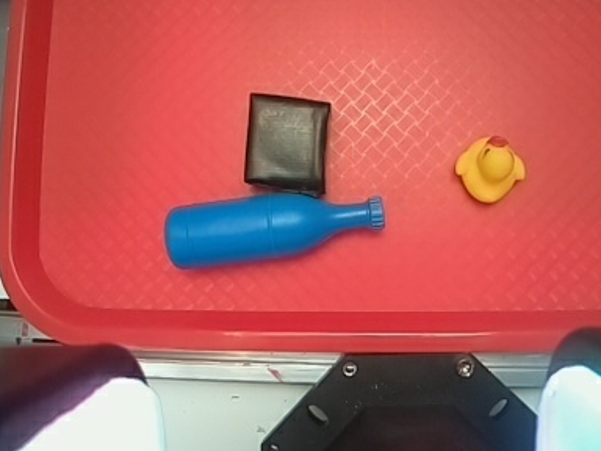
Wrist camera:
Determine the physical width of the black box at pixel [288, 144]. I'd say 4.2 cm.
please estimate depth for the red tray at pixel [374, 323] Depth: 27.2 cm.
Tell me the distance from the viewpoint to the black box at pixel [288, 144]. The camera is 27.3 cm from the black box at pixel [288, 144].
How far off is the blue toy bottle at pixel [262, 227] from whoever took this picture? Around 26.2 cm.
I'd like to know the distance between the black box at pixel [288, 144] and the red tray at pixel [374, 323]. approx 10.4 cm
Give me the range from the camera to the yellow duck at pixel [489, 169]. The yellow duck at pixel [489, 169] sits about 26.7 cm away.
